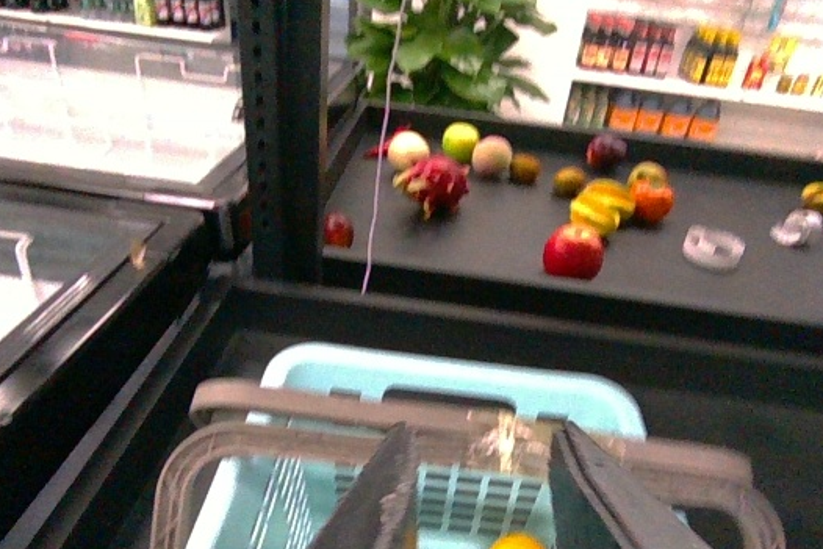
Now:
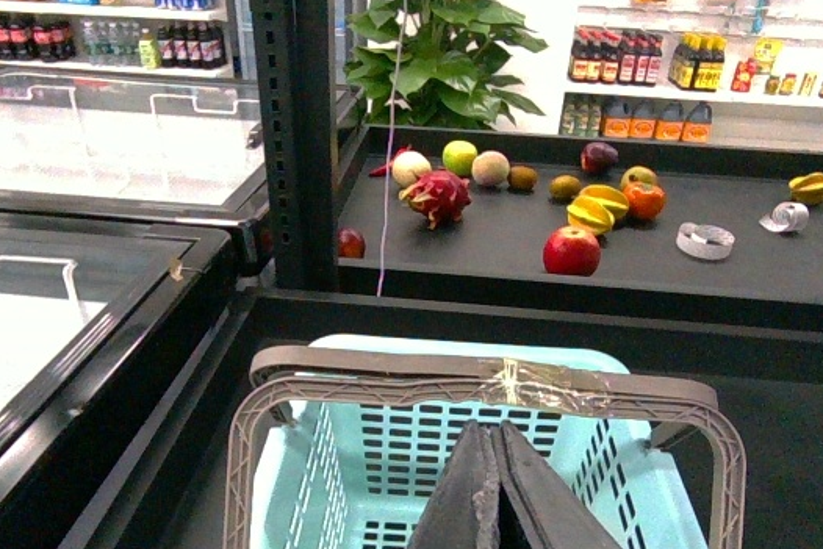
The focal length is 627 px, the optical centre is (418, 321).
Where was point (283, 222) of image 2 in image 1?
[263, 207]
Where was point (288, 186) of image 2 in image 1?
[270, 168]
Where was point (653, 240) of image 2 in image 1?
[658, 243]
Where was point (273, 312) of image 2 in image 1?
[247, 304]
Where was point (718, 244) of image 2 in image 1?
[727, 253]
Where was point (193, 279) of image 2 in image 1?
[156, 267]
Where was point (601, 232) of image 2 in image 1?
[605, 233]
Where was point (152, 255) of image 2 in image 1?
[115, 236]
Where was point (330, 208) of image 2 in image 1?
[317, 193]
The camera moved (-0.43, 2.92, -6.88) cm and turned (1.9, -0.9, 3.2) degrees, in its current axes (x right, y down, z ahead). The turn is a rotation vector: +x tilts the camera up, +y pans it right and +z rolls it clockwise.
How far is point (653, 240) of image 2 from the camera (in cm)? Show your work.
Match in image 1: (658, 243)
Lens distortion: small
Corrected for the turn = (658, 243) rotated by (-1.9, 0.9, -3.2) degrees = (664, 250)
Shift in x = 664 - 653 = 11 px
Pixels from centre = 664 - 418 = 246 px
Depth = (focal length × move right - pixels from centre × move ahead) / shift = (627 × (-0.43) - 246 × (-6.88)) / 11 = (-269.61 - (-1692.48)) / 11 = 1422.87 / 11 = 129.4 cm
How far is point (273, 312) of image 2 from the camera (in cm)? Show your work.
Match in image 1: (247, 304)
Lens distortion: small
Corrected for the turn = (247, 304) rotated by (-1.9, 0.9, -3.2) degrees = (257, 334)
Shift in y = 334 - 312 = 22 px
Pixels from centre = 334 - 321 = 13 px
Depth = (focal length × move down - pixels from centre × move ahead) / shift = (627 × 2.92 - 13 × (-6.88)) / 22 = (1830.84 - (-89.44)) / 22 = 1920.28 / 22 = 87.3 cm
